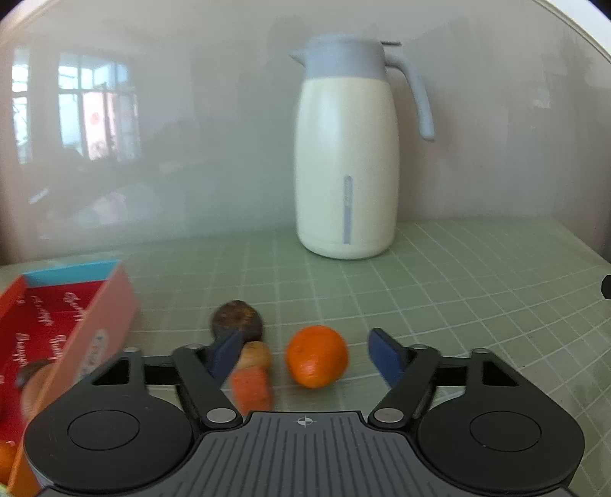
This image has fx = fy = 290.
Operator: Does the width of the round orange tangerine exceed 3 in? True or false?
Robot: False
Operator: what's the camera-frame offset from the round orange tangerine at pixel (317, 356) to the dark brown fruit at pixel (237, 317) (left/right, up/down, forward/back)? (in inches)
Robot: 2.4 in to the left; 0.6 in up; 1.9 in forward
